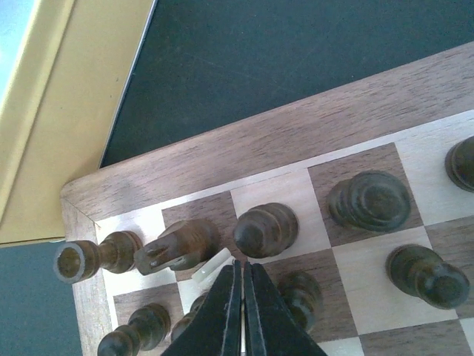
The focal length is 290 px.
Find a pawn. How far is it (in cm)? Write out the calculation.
Location: (417, 270)
Edges: (416, 296), (440, 256)
Size in pixels = √((440 - 416)² + (296 - 256)²) = 47 px
Real size ≈ 1.2 cm
Distance = focal length · real size / size in pixels = 290 · 1.2 / 47 = 7.4 cm
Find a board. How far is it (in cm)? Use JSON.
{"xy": [402, 137], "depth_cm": 9.9}
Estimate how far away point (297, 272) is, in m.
0.102
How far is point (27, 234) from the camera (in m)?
0.133
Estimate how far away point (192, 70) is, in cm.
15.1
